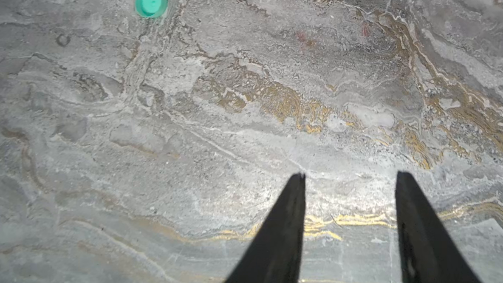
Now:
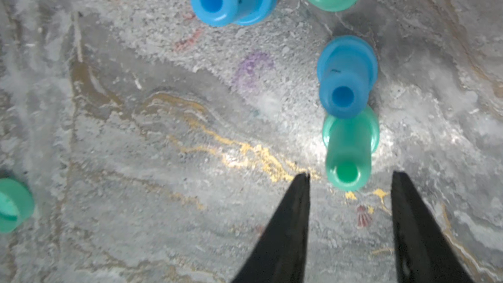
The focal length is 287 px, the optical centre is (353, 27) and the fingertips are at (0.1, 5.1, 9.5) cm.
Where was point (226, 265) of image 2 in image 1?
[272, 59]
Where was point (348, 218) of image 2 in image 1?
[355, 29]
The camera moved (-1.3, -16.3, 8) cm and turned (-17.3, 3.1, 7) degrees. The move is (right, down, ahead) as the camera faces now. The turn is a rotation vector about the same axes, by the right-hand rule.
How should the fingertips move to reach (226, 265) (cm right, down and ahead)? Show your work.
Same point in image 1: (272, 59)
Lens distortion: small
Without the rotation = (272, 59) rotated by (17.3, -3.1, -7) degrees = (254, -17)
Parallax in y = -17 - 265 = -282 px
Pixels from centre = -17 - 27 = -44 px
Depth = (focal length * move down - pixels from centre * move ahead) / parallax = (287 * (-16.3) - (-44) * 8) / (-282) = (-4678.1 - (-352)) / (-282) = -4326.1 / (-282) = 15.3 cm
Right of the camera ≈ -6.8 cm
Down from the camera ≈ 11.9 cm
Offset = (right, down, depth) - fingertips = (-6.8, 11.9, 15.3) - (0.1, 5.1, 9.5) = (-6.9, 6.8, 5.8) cm
Between the fingers? no
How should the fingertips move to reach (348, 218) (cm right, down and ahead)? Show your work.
Same point in image 1: (355, 29)
Lens distortion: small
Without the rotation = (355, 29) rotated by (17.3, -3.1, -7) degrees = (334, -59)
Parallax in y = -59 - 218 = -277 px
Pixels from centre = -59 - 27 = -86 px
Depth = (focal length * move down - pixels from centre * move ahead) / parallax = (287 * (-16.3) - (-86) * 8) / (-277) = (-4678.1 - (-688)) / (-277) = -3990.1 / (-277) = 14.4 cm
Right of the camera ≈ -0.3 cm
Down from the camera ≈ 9.0 cm
Offset = (right, down, depth) - fingertips = (-0.3, 9.0, 14.4) - (0.1, 5.1, 9.5) = (-0.4, 3.9, 4.9) cm
Between the fingers? no
